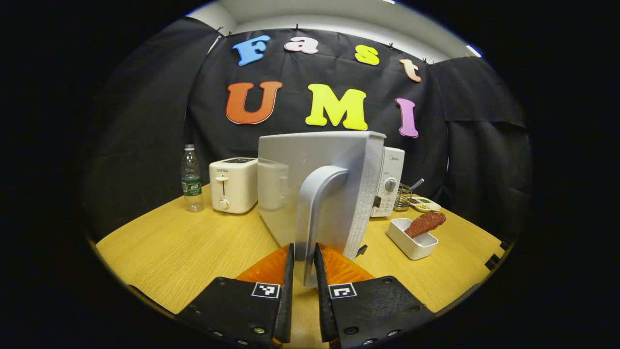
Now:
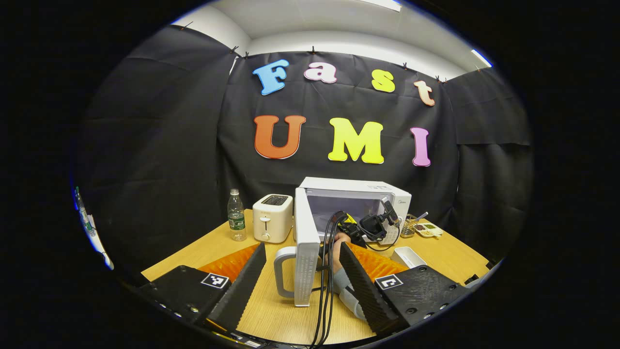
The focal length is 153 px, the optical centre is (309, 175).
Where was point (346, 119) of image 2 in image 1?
[326, 85]
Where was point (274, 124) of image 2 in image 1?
[248, 90]
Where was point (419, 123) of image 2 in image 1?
[405, 95]
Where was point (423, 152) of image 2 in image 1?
[410, 123]
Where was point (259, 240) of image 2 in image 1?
[217, 209]
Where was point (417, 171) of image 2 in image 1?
[404, 142]
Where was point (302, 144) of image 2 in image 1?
[276, 108]
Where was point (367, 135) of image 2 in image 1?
[349, 101]
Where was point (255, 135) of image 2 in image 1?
[228, 102]
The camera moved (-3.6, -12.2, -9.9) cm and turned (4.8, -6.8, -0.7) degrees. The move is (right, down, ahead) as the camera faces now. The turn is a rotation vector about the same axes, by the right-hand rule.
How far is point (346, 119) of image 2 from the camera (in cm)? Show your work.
Same point in image 1: (326, 85)
Lens distortion: too large to triangulate
Depth ≈ 83.7 cm
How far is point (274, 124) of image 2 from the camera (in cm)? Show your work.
Same point in image 1: (248, 90)
Lens distortion: too large to triangulate
Depth ≈ 82.5 cm
